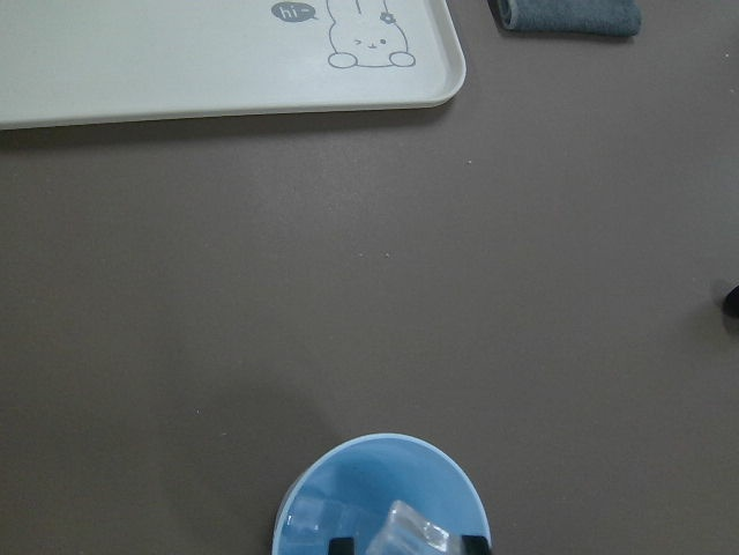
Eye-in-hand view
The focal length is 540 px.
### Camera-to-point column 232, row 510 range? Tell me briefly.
Maybe 24.5 cm.

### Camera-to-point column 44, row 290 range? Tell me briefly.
Maybe 25.2 cm.

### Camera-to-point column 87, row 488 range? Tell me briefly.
Maybe 23.2 cm.

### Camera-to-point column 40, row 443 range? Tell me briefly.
Maybe 23.3 cm.

